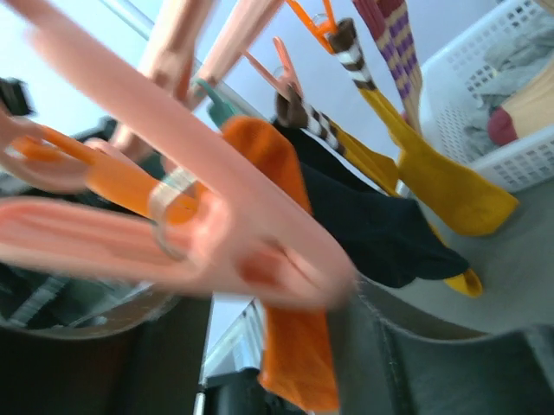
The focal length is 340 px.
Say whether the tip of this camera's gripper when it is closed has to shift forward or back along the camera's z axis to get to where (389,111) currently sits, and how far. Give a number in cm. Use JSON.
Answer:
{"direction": "forward", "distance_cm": 16.6}

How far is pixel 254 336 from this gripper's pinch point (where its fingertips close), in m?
0.561

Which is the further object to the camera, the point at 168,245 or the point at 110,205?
the point at 110,205

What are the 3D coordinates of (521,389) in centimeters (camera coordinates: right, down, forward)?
(2.7, 2.0, 3.7)

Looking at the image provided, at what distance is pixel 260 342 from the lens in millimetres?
632

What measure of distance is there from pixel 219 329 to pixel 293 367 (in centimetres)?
65.5

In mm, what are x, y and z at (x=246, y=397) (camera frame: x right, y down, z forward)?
(-36, 220, 395)

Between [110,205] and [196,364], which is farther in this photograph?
[110,205]

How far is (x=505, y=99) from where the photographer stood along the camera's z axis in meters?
0.389

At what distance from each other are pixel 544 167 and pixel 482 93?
125mm

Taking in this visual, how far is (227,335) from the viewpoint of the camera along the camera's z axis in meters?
0.740

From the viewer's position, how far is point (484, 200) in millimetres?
345

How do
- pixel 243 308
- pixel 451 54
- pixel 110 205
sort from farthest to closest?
pixel 243 308 → pixel 451 54 → pixel 110 205

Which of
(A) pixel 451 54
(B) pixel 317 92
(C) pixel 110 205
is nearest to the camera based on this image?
(C) pixel 110 205

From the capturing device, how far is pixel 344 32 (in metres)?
0.282

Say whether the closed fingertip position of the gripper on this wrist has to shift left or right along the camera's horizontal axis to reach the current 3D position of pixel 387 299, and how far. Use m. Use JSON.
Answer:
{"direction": "right", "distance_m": 0.033}

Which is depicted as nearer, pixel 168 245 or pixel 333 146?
pixel 168 245

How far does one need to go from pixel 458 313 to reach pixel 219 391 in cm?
29.3

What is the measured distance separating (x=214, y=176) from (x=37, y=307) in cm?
13.0

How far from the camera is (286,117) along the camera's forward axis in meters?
0.300

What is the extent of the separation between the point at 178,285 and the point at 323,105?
0.573m

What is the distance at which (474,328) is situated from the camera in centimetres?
36.1

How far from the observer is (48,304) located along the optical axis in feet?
0.507

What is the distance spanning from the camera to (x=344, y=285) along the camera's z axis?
10.3cm

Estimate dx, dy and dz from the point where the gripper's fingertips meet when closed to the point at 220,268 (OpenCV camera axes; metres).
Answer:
(-0.013, -0.003, -0.051)

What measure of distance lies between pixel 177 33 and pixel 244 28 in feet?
0.425

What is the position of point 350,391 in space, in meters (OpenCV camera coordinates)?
(0.022, 0.054, 0.101)
